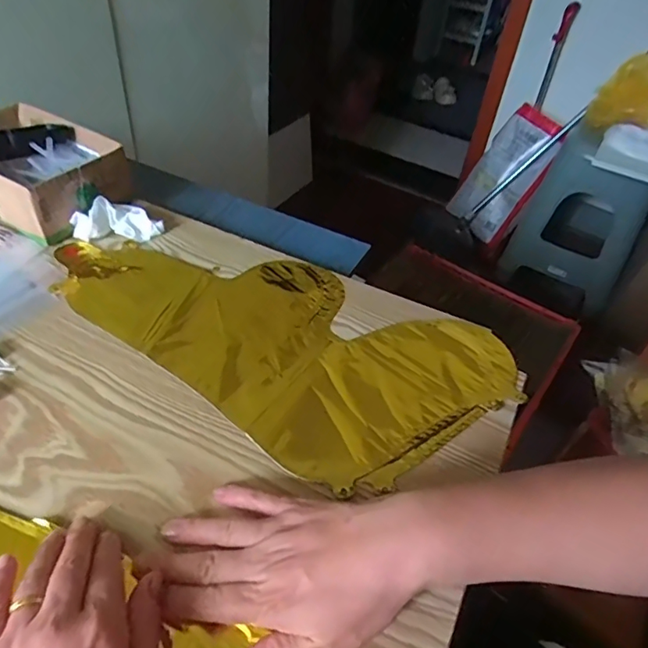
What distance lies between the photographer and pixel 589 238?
75.70 inches

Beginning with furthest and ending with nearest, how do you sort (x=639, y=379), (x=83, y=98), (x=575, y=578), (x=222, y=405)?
(x=83, y=98)
(x=639, y=379)
(x=222, y=405)
(x=575, y=578)

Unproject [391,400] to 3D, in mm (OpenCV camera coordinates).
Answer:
(57, 65, 437)

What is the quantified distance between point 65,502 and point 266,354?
19.4 cm

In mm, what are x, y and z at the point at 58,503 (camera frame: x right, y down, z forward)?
(-183, 124, 355)

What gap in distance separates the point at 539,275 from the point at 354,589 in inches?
73.18

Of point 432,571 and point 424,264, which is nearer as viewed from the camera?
point 432,571

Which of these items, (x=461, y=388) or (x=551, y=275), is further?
(x=551, y=275)

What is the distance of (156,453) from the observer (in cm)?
38.7

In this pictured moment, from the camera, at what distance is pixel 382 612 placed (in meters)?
0.28

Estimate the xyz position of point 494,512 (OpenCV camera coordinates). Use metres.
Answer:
(0.099, 0.109, 0.297)

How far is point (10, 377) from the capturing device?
42.9 cm

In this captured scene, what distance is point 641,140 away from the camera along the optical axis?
1698 millimetres

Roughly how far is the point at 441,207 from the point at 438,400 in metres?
1.84

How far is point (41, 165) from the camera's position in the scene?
1.924 feet

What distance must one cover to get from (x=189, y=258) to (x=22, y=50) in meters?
0.63

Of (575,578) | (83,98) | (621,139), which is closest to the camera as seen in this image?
(575,578)

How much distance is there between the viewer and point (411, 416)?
0.43 meters

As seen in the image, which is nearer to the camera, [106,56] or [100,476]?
[100,476]

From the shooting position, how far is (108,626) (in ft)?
0.86

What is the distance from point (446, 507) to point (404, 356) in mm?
189

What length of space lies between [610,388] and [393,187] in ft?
4.70

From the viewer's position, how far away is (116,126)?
1.00 metres
